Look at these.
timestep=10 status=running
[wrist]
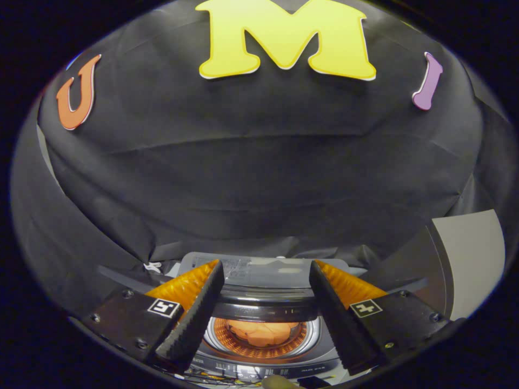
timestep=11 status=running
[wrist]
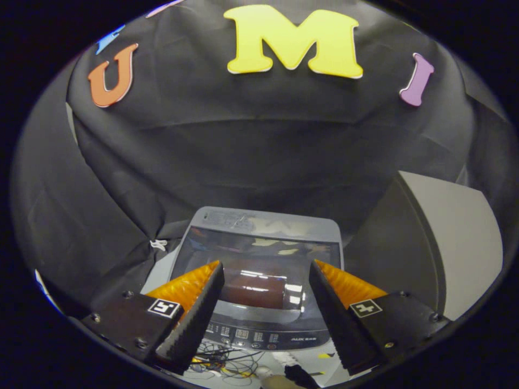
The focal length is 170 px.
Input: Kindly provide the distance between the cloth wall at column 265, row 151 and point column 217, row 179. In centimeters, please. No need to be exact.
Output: About 25 cm apart.
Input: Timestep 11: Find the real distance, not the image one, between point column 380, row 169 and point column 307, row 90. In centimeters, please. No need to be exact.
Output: Best guess: 46 cm.
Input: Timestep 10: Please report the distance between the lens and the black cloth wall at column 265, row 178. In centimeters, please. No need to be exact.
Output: Roughly 51 cm from the viewpoint.
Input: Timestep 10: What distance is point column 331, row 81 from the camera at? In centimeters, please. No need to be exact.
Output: It's roughly 27 cm from the lens.
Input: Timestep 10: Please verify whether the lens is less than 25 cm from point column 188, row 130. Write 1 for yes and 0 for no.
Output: 0
